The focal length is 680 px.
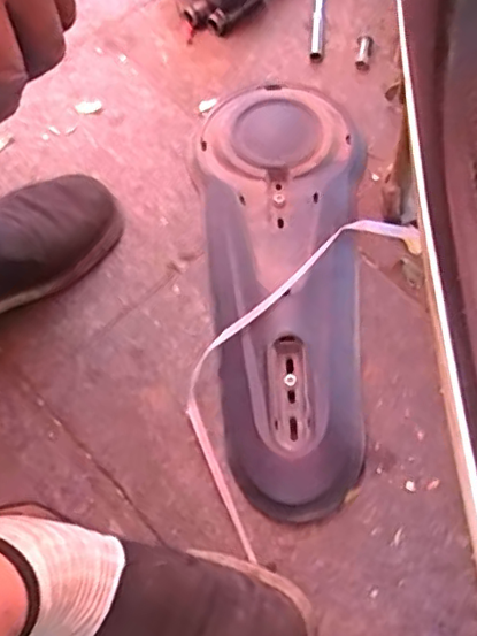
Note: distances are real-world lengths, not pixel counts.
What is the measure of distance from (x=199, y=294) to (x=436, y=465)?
0.26 meters

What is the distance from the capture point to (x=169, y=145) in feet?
2.31

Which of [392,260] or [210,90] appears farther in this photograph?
[210,90]

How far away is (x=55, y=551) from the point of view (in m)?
0.42

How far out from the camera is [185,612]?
0.46 m

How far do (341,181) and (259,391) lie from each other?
0.773ft

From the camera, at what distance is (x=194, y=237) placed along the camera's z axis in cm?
64.9

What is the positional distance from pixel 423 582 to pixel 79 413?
0.31m

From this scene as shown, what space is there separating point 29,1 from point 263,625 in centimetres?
40.5

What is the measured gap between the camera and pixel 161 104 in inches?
28.71

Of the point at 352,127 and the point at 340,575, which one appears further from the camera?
the point at 352,127

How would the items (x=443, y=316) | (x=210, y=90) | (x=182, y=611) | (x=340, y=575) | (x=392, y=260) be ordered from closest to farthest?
(x=443, y=316)
(x=182, y=611)
(x=340, y=575)
(x=392, y=260)
(x=210, y=90)

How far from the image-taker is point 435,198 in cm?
27.1

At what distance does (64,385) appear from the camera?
60.1 cm

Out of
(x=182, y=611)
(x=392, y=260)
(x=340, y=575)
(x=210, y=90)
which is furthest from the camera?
(x=210, y=90)

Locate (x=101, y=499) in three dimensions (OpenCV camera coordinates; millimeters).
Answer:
(-109, 146, 561)

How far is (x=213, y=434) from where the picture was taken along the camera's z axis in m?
0.57

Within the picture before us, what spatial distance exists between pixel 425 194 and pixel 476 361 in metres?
0.07

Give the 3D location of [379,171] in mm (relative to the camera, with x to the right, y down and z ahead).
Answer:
(140, -145, 660)

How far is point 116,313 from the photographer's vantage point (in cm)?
62.5

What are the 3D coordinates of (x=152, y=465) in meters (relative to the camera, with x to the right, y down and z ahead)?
(-0.069, 0.120, 0.563)

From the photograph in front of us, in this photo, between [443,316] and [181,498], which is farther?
[181,498]

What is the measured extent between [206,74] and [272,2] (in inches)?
5.31
